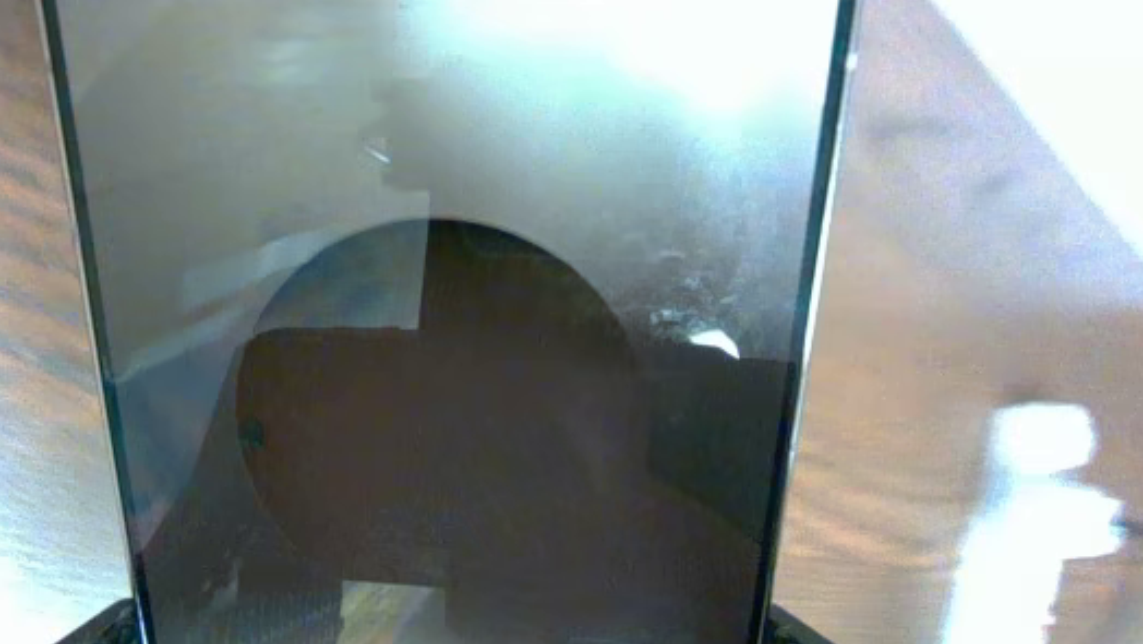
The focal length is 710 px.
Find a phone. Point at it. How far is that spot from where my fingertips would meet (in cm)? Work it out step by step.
Where the fingertips would meet: at (460, 643), depth ≈ 9.5 cm
Phone: at (450, 208), depth ≈ 7.6 cm
Forward = object depth − fingertip depth = 7.6 − 9.5 = -1.9 cm
Right of the fingertips ≈ -0.1 cm
Down from the fingertips ≈ -5.3 cm
Distance = √(forward² + right² + down²) = √((-1.9)² + (-0.1)² + (-5.3)²) = 5.6 cm
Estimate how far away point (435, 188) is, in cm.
7.6
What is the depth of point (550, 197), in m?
0.076
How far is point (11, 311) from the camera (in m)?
0.197
